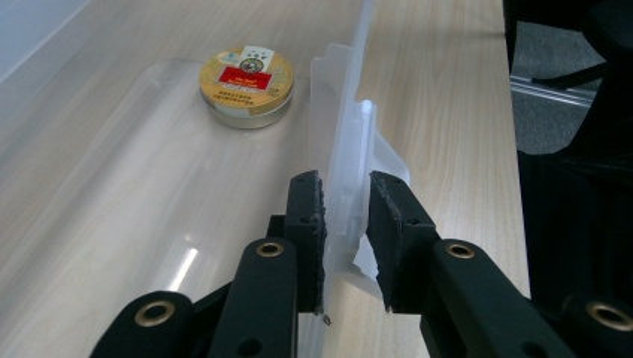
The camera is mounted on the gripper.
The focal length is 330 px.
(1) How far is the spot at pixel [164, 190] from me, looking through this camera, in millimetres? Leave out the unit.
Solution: 216
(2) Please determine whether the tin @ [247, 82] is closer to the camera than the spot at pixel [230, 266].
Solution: No.
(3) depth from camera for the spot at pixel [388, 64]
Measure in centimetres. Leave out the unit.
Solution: 29.7
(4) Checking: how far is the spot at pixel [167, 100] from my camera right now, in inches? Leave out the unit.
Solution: 10.2
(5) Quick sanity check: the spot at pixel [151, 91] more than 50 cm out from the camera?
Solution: No.
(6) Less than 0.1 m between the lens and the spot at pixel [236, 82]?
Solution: No.
